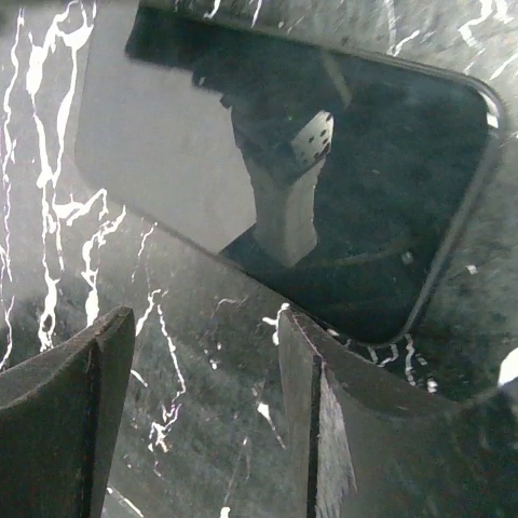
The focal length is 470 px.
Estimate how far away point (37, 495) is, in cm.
7.3
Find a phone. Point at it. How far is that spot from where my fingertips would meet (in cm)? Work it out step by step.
Where the fingertips would meet: at (203, 319), depth ≈ 14.9 cm
Phone: at (299, 150), depth ≈ 14.0 cm
Ahead = object depth - fingertip depth = 14.0 - 14.9 = -0.9 cm
Right of the fingertips ≈ 2.9 cm
Down from the fingertips ≈ -5.2 cm
Distance = √(ahead² + right² + down²) = √((-0.9)² + 2.9² + (-5.2)²) = 6.0 cm
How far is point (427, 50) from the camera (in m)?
0.115
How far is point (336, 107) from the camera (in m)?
0.131
